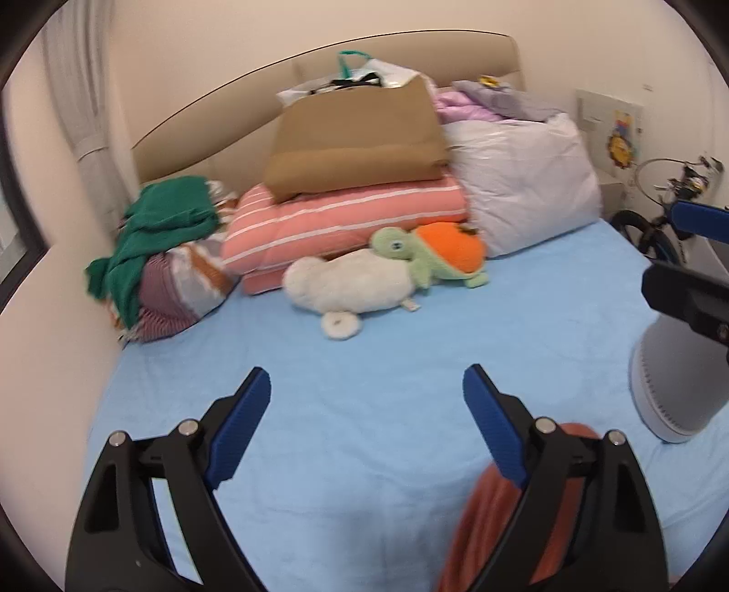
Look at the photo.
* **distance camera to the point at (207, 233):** 0.72 metres.
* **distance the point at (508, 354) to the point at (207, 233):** 0.83 metres.
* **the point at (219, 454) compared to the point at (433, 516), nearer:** The point at (219, 454).
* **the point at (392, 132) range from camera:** 0.55 metres.
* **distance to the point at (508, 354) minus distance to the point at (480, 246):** -0.13 metres.
